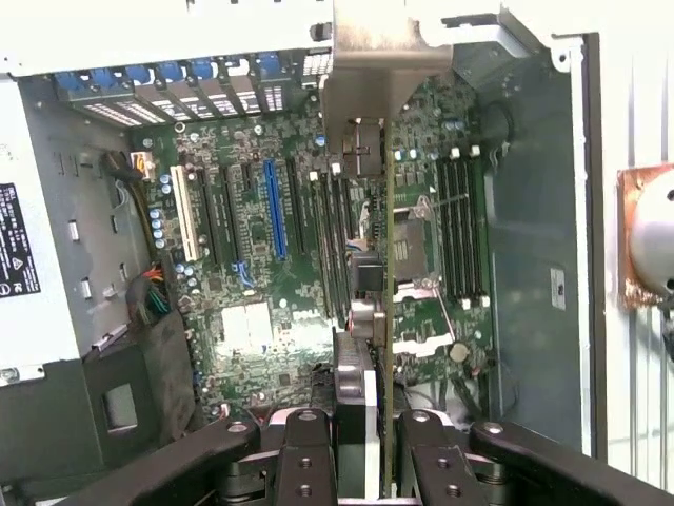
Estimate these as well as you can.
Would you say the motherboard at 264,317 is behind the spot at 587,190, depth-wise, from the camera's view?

yes

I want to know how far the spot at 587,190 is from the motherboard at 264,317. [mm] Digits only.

287

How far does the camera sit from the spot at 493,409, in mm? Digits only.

452

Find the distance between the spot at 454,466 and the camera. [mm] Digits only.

82

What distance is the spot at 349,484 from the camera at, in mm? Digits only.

112

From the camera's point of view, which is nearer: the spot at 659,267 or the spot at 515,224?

spot at 515,224

